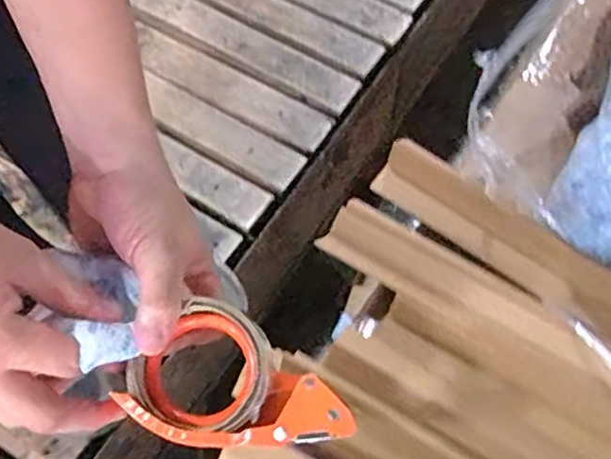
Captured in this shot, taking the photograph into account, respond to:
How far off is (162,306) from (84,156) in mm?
113

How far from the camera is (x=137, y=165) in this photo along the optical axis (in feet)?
1.318

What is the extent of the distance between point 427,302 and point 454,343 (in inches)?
2.57

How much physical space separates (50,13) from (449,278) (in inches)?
23.12

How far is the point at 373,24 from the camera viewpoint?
1.399 meters

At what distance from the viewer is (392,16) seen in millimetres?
1407

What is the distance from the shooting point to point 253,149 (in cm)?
123.2

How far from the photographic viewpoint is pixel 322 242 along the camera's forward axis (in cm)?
85.2

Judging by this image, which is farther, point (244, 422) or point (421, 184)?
point (421, 184)

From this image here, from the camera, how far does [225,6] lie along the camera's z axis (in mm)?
1425

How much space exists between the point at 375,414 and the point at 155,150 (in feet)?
1.374

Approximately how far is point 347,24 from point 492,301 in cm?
79.8

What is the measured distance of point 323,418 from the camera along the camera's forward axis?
1.193 ft

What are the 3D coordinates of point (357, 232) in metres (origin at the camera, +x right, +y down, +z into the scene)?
(0.071, 0.006, 0.858)

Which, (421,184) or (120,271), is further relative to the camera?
(421,184)

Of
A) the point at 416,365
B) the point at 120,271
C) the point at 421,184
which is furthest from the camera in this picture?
the point at 421,184

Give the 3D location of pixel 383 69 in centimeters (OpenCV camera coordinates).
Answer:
(16.1, -32.2, 134.7)

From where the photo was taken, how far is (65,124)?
0.415m

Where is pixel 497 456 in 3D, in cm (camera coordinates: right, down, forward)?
(22.2, 26.3, 71.8)

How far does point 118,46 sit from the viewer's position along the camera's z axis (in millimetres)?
406

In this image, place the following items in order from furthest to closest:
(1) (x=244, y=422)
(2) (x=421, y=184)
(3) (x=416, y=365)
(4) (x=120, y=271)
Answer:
(2) (x=421, y=184)
(3) (x=416, y=365)
(4) (x=120, y=271)
(1) (x=244, y=422)

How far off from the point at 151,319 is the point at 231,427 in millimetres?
78
